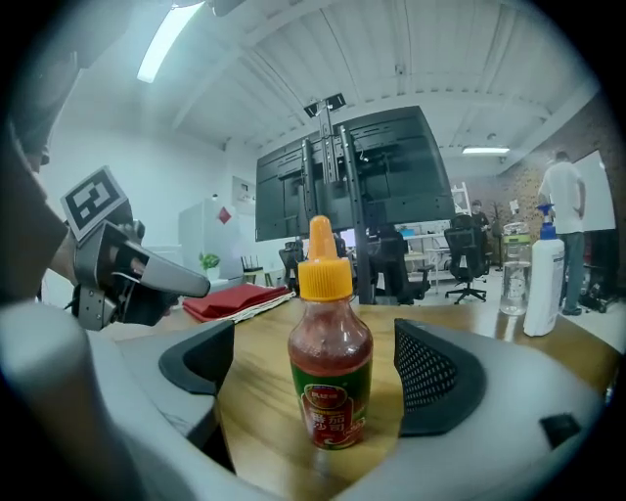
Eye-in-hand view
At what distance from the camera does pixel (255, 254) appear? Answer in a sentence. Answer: Pixel (255, 254) has a depth from the camera of 8 feet.
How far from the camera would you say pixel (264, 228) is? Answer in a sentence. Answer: Relative to the camera, pixel (264, 228) sits at a depth of 3 feet.
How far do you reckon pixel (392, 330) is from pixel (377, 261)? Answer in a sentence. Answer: Measured point to point, pixel (392, 330) and pixel (377, 261) are 4 feet apart.
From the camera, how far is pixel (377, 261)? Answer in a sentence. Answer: In camera coordinates, pixel (377, 261) has a depth of 5 feet.
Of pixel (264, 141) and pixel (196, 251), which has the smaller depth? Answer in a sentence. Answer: From the camera's viewpoint, the closer of pixel (264, 141) and pixel (196, 251) is pixel (196, 251).
